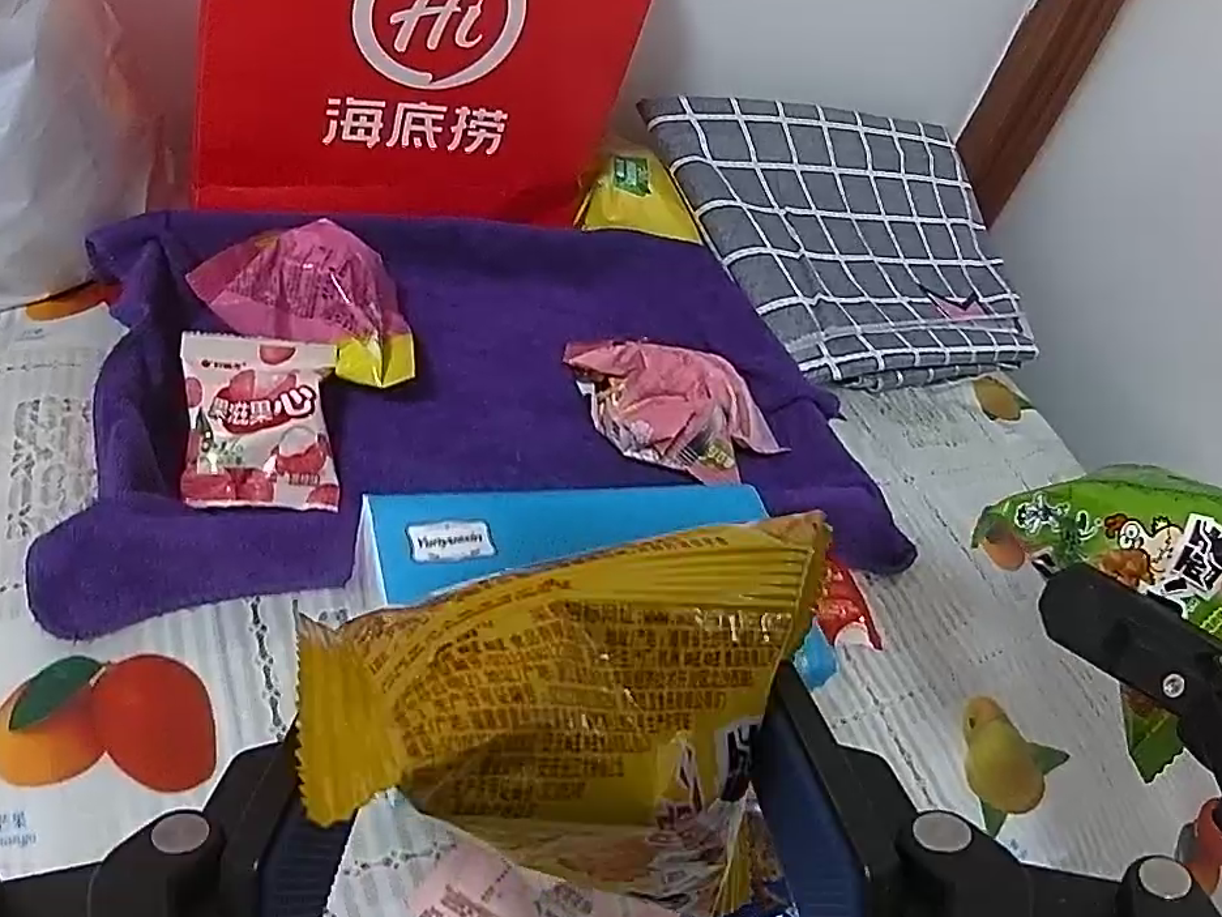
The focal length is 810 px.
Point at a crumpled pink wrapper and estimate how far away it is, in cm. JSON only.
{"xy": [665, 401], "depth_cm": 36.4}
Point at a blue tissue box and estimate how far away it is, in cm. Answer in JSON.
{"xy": [534, 532], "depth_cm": 26.5}
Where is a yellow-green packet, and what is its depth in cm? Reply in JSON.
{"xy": [632, 192], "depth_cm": 49.0}
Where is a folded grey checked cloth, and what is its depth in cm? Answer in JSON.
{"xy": [847, 231], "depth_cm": 55.4}
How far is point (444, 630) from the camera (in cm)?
9.2
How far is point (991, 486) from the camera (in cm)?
47.6
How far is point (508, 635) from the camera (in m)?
0.091
